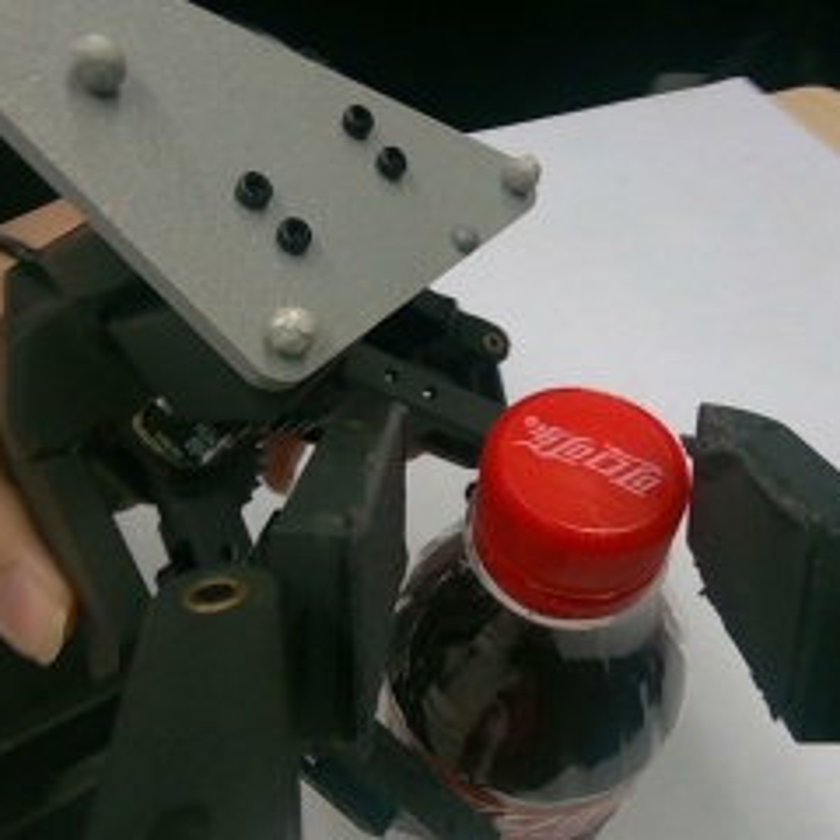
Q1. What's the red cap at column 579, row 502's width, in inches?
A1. 1.1 inches.

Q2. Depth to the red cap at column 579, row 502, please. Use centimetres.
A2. 10.9 centimetres.

